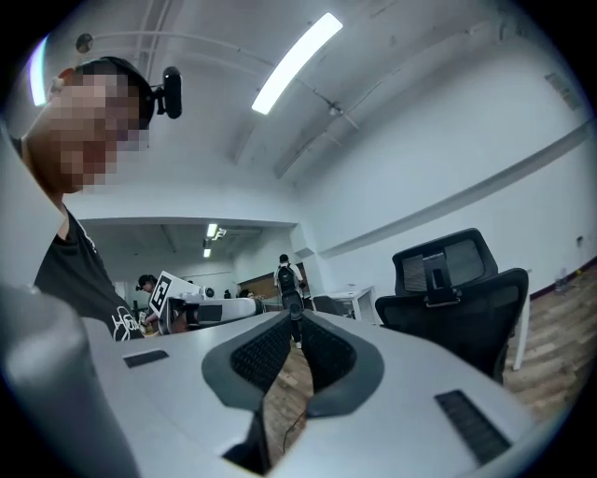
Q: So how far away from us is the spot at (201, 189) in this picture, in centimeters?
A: ~164.9cm
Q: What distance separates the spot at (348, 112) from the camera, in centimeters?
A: ~142.9cm
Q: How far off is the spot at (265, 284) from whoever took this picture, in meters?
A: ~4.108m
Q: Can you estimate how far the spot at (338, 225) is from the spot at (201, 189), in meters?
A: ~2.076m
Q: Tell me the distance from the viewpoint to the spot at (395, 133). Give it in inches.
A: ~52.3in
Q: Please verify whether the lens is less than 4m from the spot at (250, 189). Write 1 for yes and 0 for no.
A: 1
